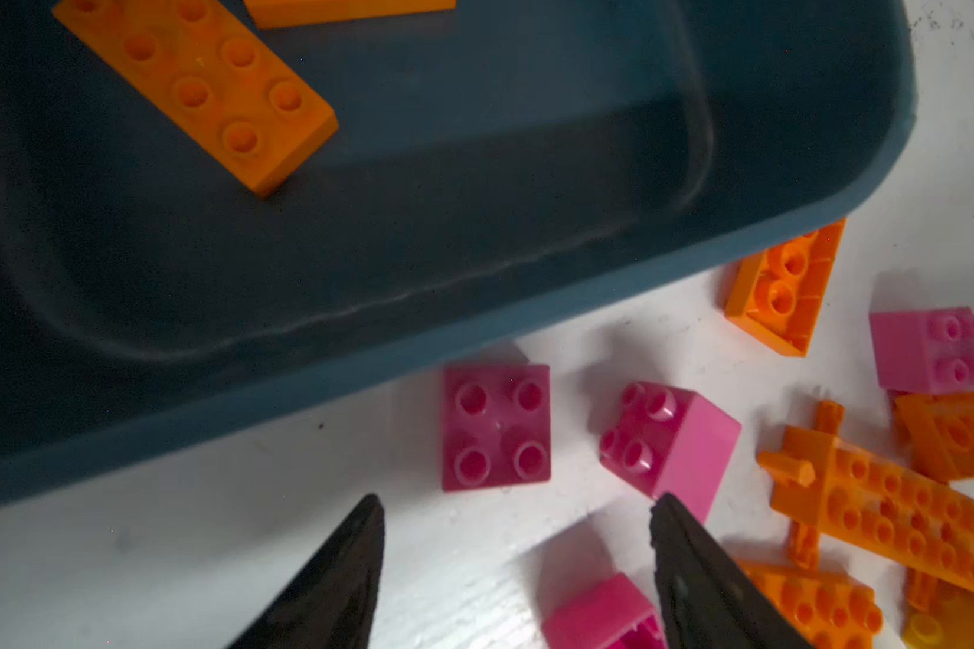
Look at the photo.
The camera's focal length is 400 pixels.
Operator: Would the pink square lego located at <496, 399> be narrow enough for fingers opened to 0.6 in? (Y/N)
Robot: N
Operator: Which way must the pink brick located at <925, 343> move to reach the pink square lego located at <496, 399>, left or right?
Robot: left
